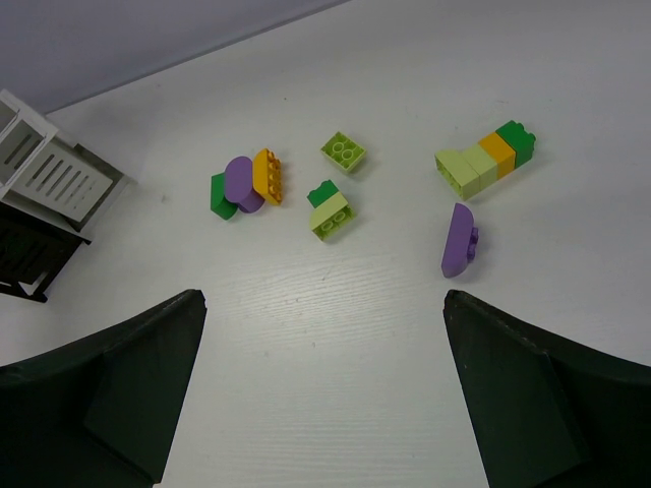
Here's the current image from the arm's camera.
If you were aiming the camera, would you swing it left or right to put the lime-green brick @ [453, 167] dead centre? Right
Would the NumPy slice img[:, :img.shape[1] // 2] include the lime-green brick @ [453, 167]? No
